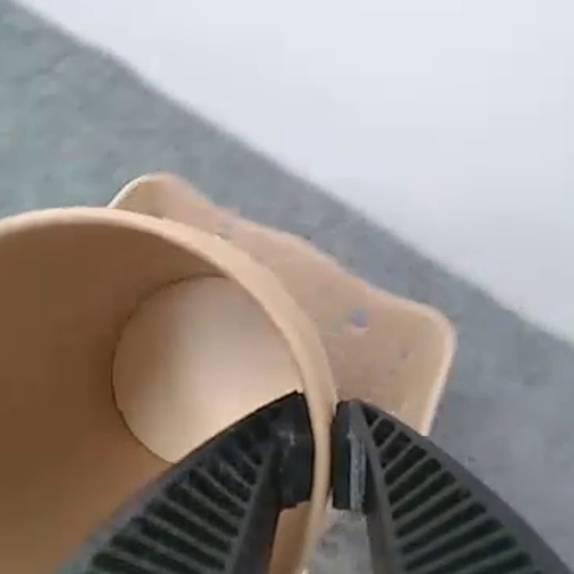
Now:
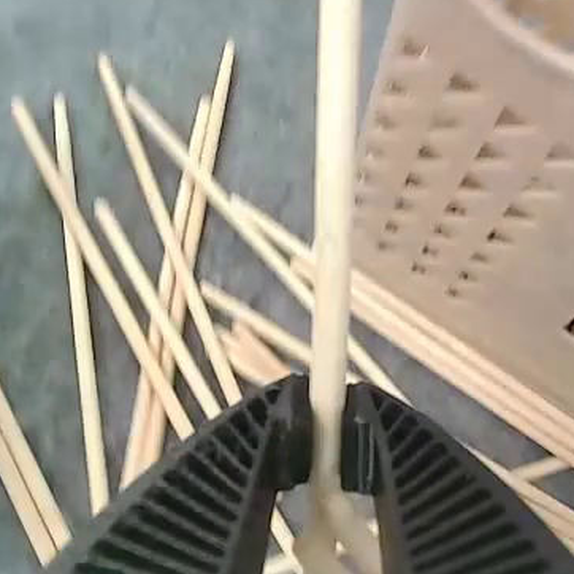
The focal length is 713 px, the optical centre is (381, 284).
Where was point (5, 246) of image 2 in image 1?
out of view
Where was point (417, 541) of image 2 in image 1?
on the gripper
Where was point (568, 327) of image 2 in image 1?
hidden
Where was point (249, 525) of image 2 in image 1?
on the gripper
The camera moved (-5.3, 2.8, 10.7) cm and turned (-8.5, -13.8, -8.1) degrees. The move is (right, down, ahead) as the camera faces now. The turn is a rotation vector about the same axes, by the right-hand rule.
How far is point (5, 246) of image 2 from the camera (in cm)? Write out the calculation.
Match in image 1: out of view, so can't triangulate
Estimated depth ≈ 27.2 cm
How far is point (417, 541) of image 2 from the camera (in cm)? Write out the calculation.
Match in image 1: it moves with the camera, so can't triangulate
Estimated depth ≈ 9.3 cm
